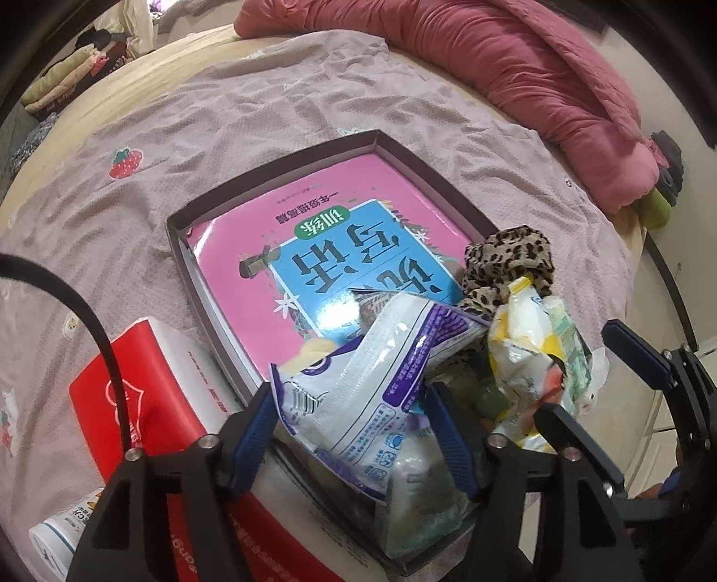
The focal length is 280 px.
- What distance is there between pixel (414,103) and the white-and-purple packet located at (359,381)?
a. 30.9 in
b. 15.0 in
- b.
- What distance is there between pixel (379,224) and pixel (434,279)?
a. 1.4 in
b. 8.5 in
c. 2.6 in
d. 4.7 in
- c.
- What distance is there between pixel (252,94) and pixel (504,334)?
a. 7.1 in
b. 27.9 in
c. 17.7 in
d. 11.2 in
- c.
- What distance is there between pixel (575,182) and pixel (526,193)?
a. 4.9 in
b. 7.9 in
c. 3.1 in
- b.
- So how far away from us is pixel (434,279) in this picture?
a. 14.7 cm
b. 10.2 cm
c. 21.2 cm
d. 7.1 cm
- c.
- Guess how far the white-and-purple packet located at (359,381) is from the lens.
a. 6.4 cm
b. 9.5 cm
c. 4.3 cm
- b.
